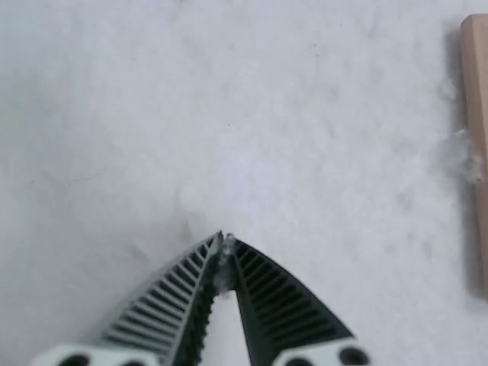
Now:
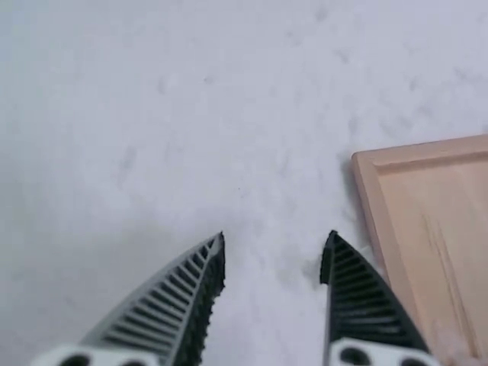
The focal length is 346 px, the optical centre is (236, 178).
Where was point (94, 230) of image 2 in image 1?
[135, 69]
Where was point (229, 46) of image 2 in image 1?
out of view
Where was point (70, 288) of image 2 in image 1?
[103, 130]
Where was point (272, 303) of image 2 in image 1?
[334, 181]
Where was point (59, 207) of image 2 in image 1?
[95, 37]
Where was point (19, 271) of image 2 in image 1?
[45, 102]
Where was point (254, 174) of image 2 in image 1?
[334, 29]
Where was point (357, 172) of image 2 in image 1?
[467, 42]
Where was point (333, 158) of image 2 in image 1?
[436, 25]
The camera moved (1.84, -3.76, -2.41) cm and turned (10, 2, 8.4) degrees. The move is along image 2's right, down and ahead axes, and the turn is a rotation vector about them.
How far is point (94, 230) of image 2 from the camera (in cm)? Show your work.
Match in image 1: (135, 69)
Lens distortion: small
With the camera's turn undone = (135, 69) rotated by (-10, -2, -8.4) degrees = (115, 148)
Parallax in y = 148 − 230 = -82 px
Pixels from centre = 148 − 178 = -30 px
Depth = (focal length × move down − pixels from centre × move ahead) / parallax = (346 × (-3.76) − (-30) × (-2.41)) / (-82) = (-1300.96 − 72.3) / (-82) = -1373.26 / (-82) = 16.7 cm
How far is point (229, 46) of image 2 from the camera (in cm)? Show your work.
Match in image 1: out of view, so can't triangulate
Depth by eye ≈ 19.7 cm
